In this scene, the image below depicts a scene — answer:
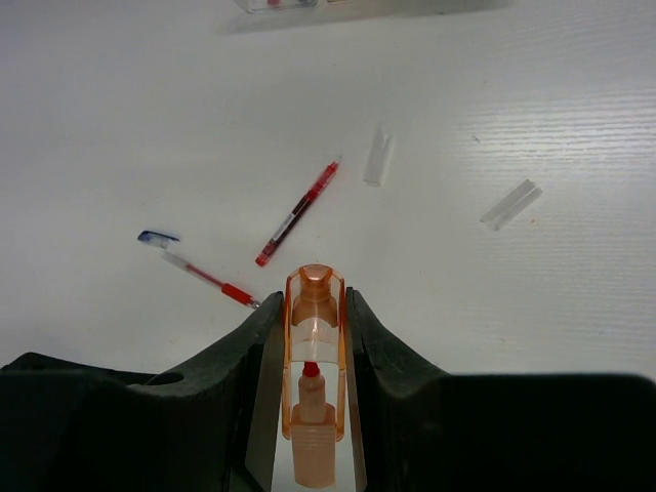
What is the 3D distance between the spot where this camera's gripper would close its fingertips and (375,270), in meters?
0.195

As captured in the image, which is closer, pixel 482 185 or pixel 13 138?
pixel 482 185

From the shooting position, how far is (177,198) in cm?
40.8

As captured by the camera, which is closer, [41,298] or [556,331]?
[556,331]

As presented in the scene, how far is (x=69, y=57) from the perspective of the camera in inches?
18.13

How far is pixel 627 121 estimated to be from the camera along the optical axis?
27.8cm

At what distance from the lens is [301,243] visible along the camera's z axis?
36.2cm

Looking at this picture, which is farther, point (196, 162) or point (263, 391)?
point (196, 162)

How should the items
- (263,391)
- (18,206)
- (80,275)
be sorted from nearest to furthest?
(263,391)
(80,275)
(18,206)

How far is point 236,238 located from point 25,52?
374mm

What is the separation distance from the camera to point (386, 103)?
13.24 inches

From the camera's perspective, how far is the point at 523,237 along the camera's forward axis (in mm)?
301

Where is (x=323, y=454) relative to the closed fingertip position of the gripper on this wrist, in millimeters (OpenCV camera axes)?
(2, 71, 27)

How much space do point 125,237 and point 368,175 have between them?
0.889ft

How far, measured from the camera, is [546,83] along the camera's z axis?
0.969 ft

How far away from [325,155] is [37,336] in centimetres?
41.1

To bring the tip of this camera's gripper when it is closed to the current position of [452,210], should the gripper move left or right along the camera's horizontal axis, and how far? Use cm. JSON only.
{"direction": "right", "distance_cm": 10.1}

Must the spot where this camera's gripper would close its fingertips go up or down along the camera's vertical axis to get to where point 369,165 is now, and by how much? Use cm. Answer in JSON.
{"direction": "up", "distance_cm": 8.9}

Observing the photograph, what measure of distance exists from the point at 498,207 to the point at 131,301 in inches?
14.60

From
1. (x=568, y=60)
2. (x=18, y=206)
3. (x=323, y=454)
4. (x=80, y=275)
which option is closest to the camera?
(x=323, y=454)

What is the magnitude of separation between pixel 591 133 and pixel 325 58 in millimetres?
220

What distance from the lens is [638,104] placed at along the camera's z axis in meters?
0.276

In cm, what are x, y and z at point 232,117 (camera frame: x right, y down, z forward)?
(-9.4, -12.6, 38.7)

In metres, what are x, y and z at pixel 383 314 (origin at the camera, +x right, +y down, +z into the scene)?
(0.045, 0.054, 0.337)

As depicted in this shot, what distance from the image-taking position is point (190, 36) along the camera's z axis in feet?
1.325

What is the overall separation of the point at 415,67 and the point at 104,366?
0.438m

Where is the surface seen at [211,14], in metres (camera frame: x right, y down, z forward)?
(-0.117, -0.231, 0.395)
